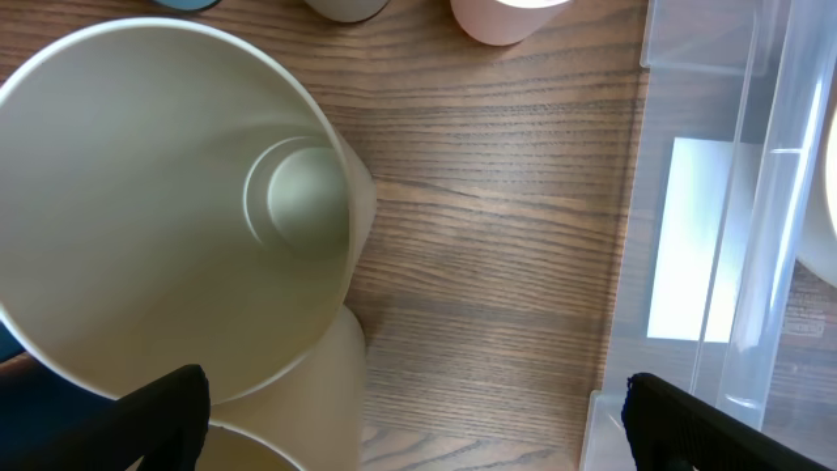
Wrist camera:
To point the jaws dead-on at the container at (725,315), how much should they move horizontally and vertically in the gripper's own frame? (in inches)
Right: 7.6in, down: 3.5in.
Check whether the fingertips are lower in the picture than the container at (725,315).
Yes.
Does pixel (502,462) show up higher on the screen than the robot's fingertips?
No.
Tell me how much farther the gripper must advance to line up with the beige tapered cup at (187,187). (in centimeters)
10.1cm.
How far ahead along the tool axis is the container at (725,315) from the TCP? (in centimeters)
14.7cm.
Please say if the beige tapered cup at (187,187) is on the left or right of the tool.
Left.
